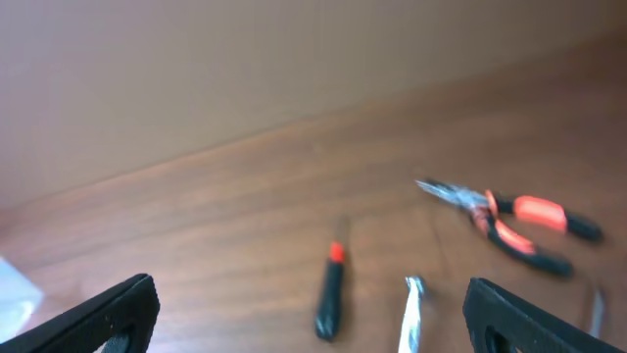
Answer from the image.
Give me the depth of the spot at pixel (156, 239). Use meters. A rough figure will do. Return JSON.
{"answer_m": 0.46}
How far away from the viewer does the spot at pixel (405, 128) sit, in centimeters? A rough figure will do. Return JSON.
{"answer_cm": 49}
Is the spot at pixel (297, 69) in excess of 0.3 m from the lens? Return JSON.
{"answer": true}
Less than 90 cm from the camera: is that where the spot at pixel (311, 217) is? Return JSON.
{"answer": true}
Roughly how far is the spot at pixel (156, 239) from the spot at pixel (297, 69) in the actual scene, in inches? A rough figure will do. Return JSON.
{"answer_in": 14}
